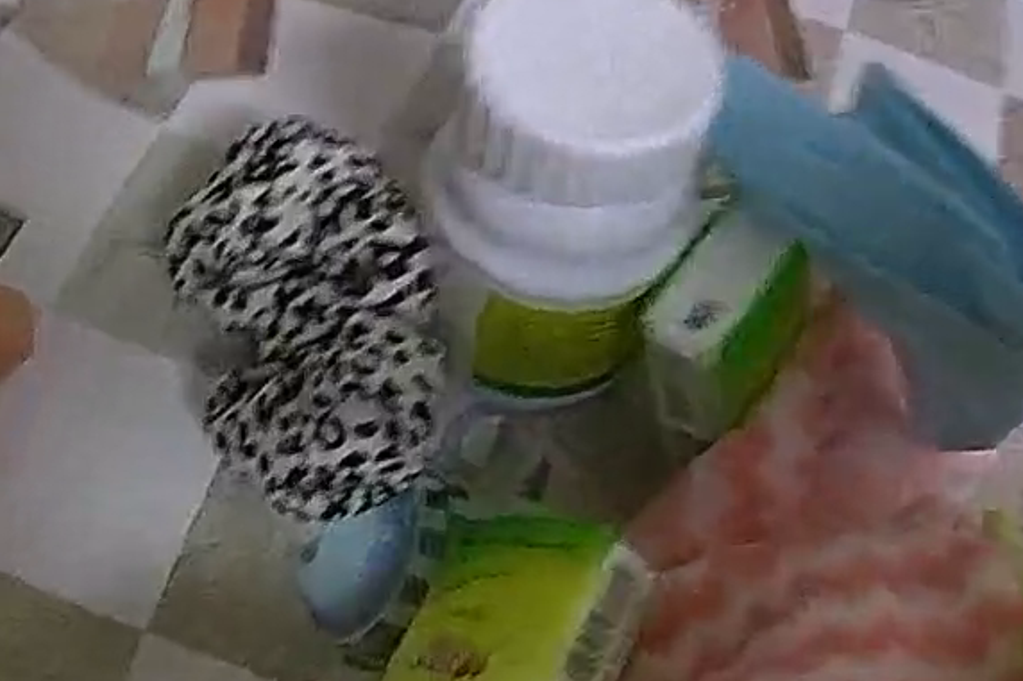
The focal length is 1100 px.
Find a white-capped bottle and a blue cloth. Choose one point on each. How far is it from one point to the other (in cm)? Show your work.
White-capped bottle: pixel (585, 165), depth ≈ 19.4 cm
Blue cloth: pixel (898, 236), depth ≈ 21.3 cm
Difference across the image ≈ 6.1 cm
Depth difference = 21.3 - 19.4 = 1.9 cm
Straight-line distance = sqrt(difference across the image^2 + depth difference^2) = sqrt(6.1^2 + 1.9^2) = 6.4 cm
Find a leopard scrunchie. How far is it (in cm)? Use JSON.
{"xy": [308, 308], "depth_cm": 24.3}
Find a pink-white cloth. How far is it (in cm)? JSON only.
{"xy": [827, 612], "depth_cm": 21.8}
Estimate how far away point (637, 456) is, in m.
0.281
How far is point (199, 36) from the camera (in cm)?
30.2
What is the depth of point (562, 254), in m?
0.216
